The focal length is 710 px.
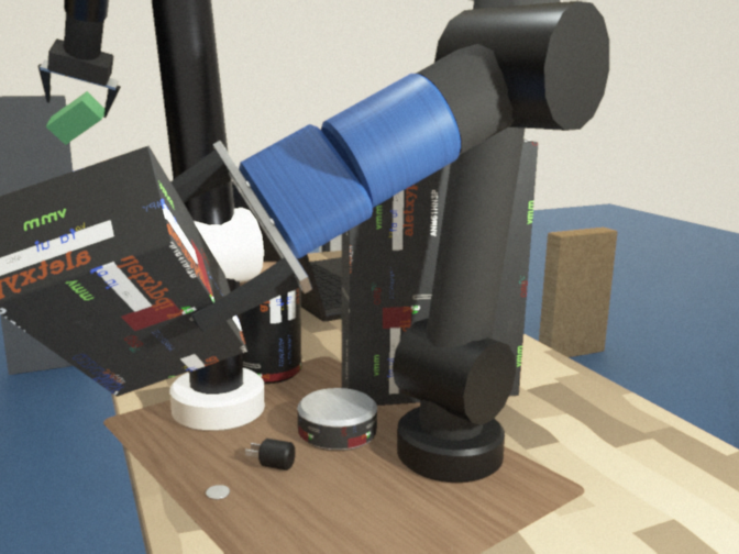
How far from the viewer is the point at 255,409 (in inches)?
30.92

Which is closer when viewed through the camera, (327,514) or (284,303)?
(327,514)

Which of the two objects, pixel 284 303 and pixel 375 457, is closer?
pixel 375 457

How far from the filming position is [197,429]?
2.501ft

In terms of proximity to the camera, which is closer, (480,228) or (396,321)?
(480,228)

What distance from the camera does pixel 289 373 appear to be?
889 millimetres

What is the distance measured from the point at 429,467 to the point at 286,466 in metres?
0.14

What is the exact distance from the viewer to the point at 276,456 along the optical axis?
2.237ft

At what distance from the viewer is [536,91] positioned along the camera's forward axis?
1.476ft

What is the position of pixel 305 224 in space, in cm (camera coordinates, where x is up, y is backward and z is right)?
(3.2, -44.0, -4.0)

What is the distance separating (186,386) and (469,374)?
0.33 meters

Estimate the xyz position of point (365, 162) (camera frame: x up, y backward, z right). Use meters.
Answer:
(0.071, -0.443, -0.003)

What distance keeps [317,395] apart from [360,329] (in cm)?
8.8

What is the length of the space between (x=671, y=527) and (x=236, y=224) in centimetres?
49.3

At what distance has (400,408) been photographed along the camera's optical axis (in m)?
0.83

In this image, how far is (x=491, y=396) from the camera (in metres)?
0.68

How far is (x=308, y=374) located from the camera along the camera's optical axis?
36.05 inches
